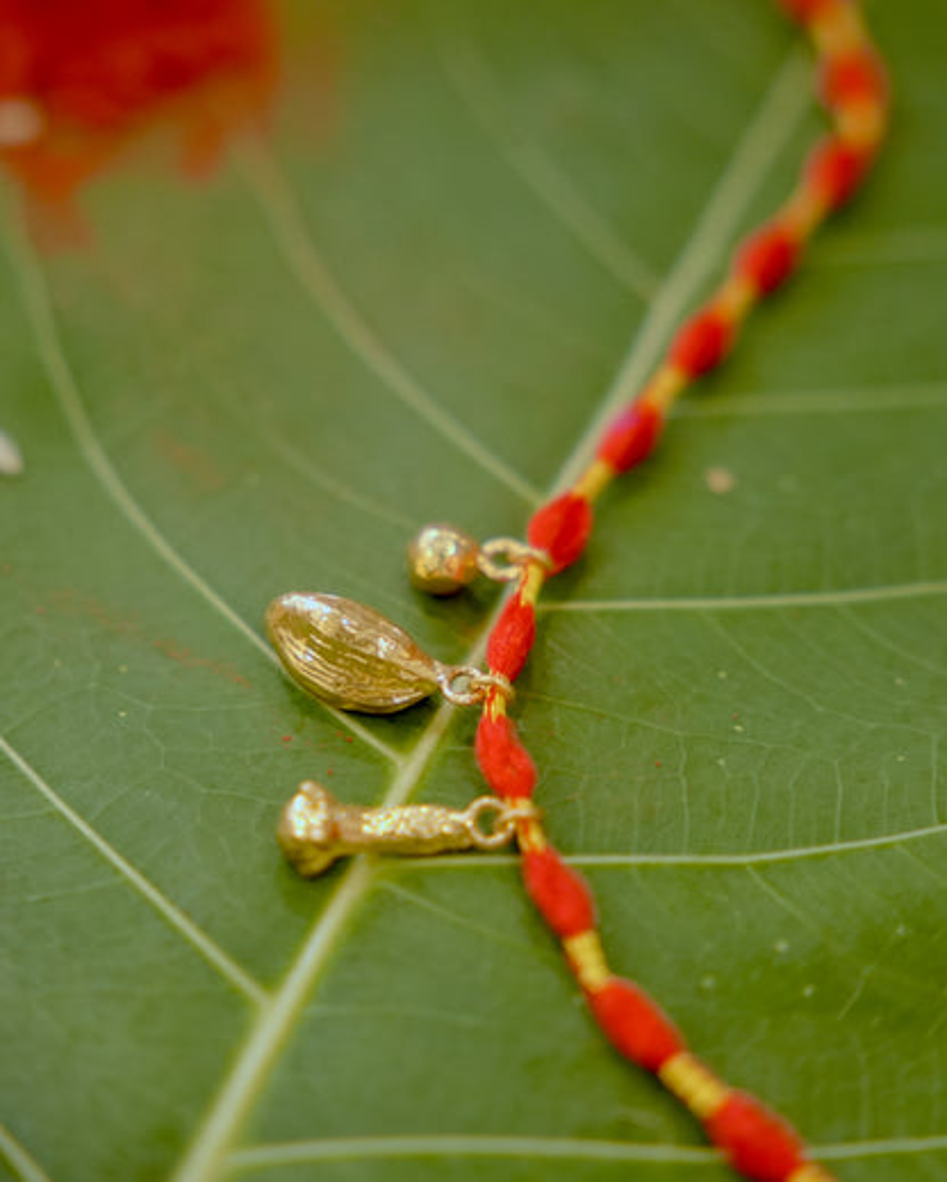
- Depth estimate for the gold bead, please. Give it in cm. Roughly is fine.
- 9 cm.
